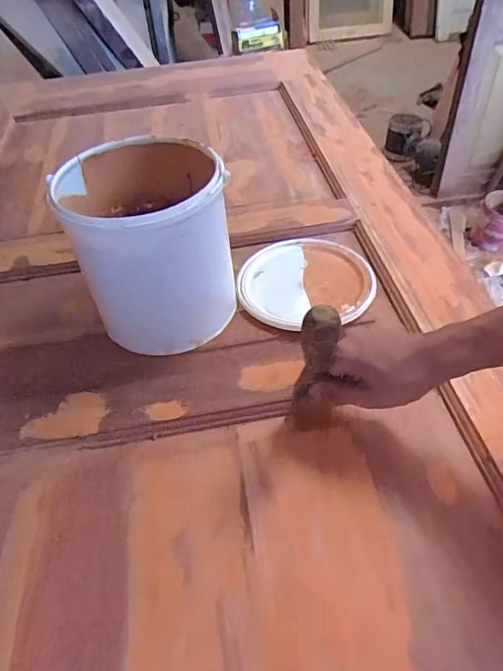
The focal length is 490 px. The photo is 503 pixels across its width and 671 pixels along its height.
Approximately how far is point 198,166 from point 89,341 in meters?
0.252

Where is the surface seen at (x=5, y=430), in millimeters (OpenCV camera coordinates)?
(-266, 102, 525)

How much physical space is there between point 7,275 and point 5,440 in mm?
294

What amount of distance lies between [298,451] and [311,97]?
871mm

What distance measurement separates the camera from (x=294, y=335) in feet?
1.916

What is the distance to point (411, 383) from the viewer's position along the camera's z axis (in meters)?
0.417

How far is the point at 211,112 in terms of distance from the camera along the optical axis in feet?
3.577

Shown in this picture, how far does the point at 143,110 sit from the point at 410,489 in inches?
39.55

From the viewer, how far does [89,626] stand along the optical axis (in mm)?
399

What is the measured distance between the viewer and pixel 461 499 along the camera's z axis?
44.1 centimetres

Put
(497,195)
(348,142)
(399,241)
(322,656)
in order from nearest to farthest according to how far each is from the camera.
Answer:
(322,656) → (399,241) → (348,142) → (497,195)

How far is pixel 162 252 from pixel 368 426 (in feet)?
0.895

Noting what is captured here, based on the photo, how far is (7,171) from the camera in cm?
97.8

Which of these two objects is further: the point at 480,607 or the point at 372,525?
the point at 372,525

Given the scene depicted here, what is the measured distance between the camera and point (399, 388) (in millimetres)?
420

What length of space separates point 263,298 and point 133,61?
125.2 cm

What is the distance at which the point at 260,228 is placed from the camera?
0.744 meters

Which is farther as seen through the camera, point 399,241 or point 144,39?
point 144,39

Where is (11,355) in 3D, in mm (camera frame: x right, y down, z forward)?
(-296, 25, 600)

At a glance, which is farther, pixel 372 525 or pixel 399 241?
pixel 399 241

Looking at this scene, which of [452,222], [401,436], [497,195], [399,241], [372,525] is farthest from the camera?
[452,222]

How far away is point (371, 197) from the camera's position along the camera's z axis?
76.9 centimetres

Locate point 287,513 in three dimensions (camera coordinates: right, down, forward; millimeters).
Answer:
(33, 165, 449)
